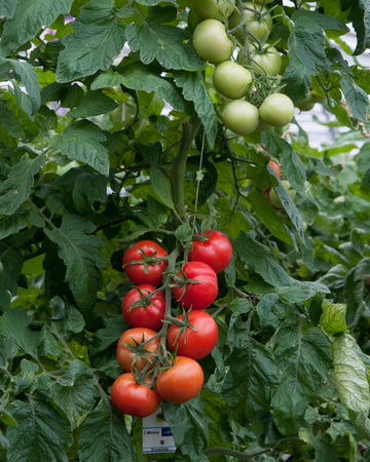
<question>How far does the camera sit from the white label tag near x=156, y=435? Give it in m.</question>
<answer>1.412 metres</answer>
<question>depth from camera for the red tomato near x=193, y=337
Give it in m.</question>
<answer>1.332 metres</answer>
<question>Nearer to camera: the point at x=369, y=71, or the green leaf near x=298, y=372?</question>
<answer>The green leaf near x=298, y=372</answer>
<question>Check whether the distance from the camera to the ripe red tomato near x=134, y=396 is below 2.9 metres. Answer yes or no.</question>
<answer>Yes</answer>
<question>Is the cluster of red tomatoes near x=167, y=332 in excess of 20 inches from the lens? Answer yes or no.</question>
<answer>Yes</answer>
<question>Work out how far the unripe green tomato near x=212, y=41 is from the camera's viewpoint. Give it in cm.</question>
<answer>134.3 centimetres</answer>
